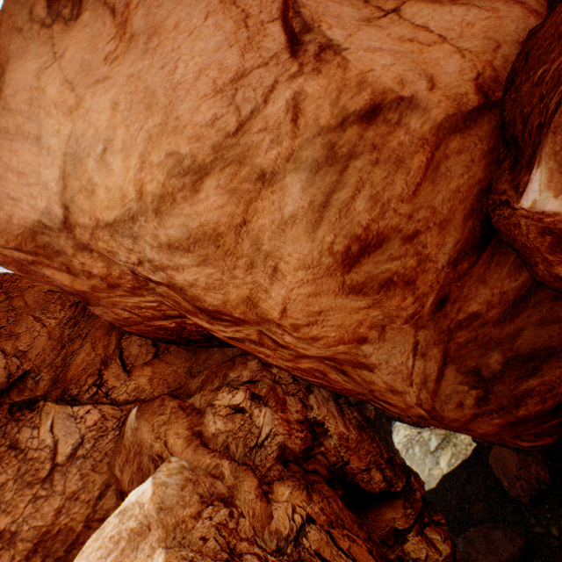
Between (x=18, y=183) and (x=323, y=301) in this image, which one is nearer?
(x=323, y=301)

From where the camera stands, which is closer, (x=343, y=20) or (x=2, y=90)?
(x=343, y=20)

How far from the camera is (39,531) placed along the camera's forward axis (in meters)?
10.9

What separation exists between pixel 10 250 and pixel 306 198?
9.61m

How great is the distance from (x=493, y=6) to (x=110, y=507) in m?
20.7

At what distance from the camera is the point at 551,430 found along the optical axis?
344 inches

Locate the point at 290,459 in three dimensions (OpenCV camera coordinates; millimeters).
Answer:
(376, 7293, 11469)

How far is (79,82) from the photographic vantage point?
21.9 ft

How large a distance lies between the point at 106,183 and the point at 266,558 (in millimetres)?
10921

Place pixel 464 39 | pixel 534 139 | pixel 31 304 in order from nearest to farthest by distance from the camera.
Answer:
pixel 534 139 < pixel 464 39 < pixel 31 304

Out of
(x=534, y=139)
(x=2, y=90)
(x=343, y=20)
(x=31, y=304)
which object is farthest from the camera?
(x=31, y=304)

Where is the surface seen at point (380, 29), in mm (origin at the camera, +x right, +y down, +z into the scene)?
(2281, -5757, 6430)

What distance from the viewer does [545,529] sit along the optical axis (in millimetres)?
18078

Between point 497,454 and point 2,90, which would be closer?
point 2,90

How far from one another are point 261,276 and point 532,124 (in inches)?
234

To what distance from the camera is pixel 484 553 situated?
728 inches

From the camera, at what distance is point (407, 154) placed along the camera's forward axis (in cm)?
575

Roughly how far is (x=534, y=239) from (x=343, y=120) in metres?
4.47

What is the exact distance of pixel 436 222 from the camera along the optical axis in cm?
614

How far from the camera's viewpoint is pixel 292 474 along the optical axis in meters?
11.0

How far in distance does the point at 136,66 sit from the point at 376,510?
55.2 ft

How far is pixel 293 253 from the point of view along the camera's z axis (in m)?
6.32

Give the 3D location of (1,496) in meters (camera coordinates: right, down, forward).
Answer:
(-11.14, 8.59, 11.20)
